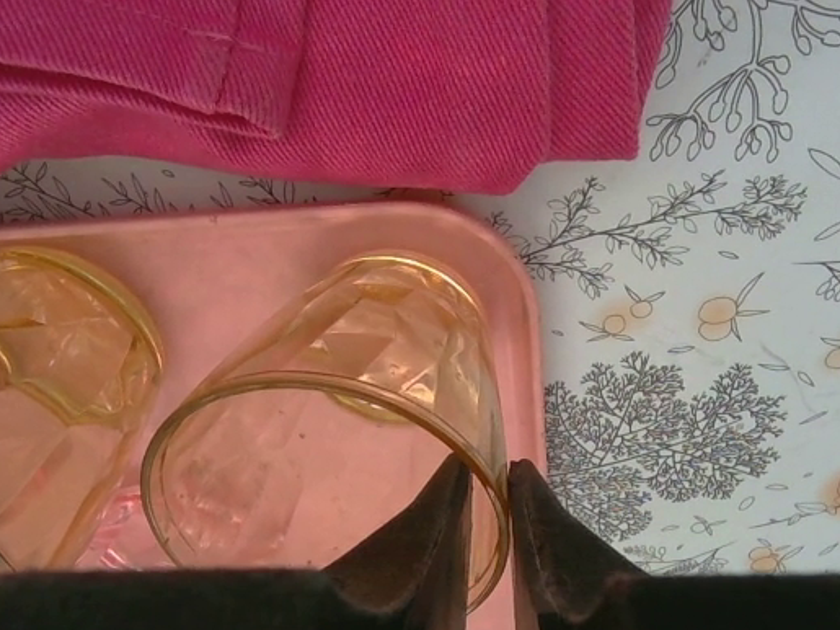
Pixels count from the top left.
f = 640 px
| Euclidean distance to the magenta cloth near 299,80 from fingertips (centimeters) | 10 |
